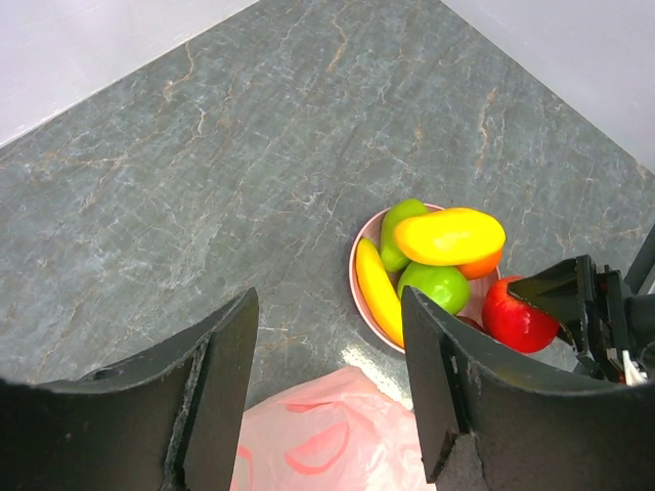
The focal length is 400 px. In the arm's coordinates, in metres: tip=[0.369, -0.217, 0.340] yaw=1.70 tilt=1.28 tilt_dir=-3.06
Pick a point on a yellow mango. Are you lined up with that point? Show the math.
Yellow mango: at (455, 235)
Spot straight below the gripper: (287, 375)
Offset right in the picture: about 0.161 m
Offset up in the picture: about 0.127 m
Picture right, in the arm's axes = (cos(yaw), sin(yaw)) = (cos(1.70), sin(1.70)) = (-0.129, 0.992)
Picture up, in the arm's axes = (-sin(yaw), cos(yaw)) = (-0.992, -0.129)
Move = offset right * picture right + offset up * picture up = 0.161 * (-0.129, 0.992) + 0.127 * (-0.992, -0.129) = (-0.147, 0.143) m
Goal = tip + move = (0.369, -0.217) + (-0.147, 0.143) = (0.222, -0.074) m
Distance to move = sqrt((-0.147)^2 + 0.143^2) = 0.205 m
Lined up (within 0.02 m)? 0.205 >= 0.02, so no
